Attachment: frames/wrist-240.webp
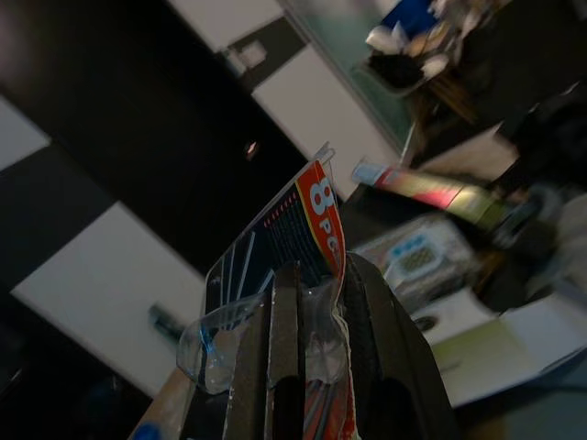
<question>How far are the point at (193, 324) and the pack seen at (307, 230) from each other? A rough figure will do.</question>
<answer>approximately 68 mm</answer>
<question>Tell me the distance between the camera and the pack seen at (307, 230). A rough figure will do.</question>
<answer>approximately 120 mm</answer>
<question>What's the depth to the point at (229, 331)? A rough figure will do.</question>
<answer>approximately 136 mm</answer>
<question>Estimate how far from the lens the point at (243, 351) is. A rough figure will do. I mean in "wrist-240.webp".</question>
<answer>approximately 78 mm</answer>
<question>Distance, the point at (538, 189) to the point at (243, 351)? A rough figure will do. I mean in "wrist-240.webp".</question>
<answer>approximately 309 mm</answer>
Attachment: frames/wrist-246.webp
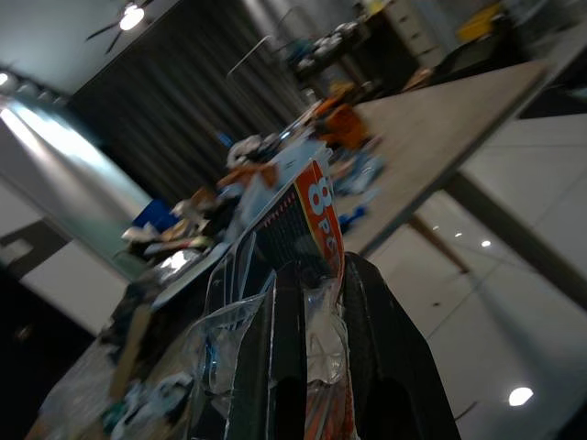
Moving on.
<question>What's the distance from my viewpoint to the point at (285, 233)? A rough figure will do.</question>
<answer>approximately 122 mm</answer>
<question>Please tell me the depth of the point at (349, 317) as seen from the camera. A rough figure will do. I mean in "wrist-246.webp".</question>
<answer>approximately 87 mm</answer>
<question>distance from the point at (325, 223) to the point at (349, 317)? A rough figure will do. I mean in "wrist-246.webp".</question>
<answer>approximately 36 mm</answer>
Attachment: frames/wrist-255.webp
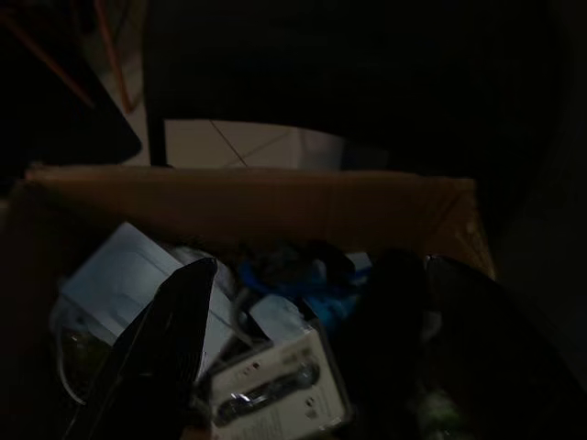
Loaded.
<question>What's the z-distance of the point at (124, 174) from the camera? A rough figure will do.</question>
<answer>approximately 358 mm</answer>
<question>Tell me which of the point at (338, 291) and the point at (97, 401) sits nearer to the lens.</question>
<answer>the point at (97, 401)</answer>
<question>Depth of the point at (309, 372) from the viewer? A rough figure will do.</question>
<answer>approximately 323 mm</answer>
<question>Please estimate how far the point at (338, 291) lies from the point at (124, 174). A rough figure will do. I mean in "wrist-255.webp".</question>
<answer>approximately 251 mm</answer>
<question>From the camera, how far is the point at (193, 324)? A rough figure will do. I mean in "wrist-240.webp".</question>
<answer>approximately 152 mm</answer>
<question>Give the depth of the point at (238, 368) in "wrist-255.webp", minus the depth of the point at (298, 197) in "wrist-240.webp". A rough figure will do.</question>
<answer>227 mm</answer>
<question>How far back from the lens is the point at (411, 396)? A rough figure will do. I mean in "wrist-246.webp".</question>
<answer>approximately 65 mm</answer>
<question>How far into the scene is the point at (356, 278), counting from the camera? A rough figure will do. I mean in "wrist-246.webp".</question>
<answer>approximately 93 mm</answer>
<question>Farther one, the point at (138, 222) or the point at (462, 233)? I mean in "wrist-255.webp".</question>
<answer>the point at (138, 222)</answer>
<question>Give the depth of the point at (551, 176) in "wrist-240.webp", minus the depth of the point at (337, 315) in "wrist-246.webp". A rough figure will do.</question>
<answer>196 mm</answer>
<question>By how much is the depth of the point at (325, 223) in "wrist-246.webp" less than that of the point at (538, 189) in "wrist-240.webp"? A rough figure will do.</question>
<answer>185 mm</answer>
